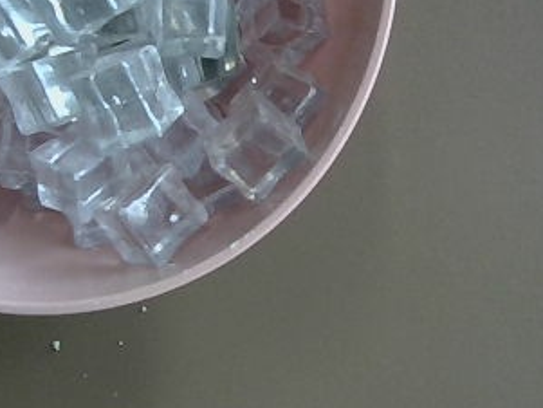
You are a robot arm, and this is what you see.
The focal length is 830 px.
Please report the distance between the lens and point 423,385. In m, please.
About 0.333 m
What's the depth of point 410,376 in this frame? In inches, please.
About 13.1 in
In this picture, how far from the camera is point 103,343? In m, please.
About 0.335 m
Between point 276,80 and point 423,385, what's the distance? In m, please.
About 0.144 m
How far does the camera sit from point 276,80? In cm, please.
About 26.3 cm
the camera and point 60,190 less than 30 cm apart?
Yes
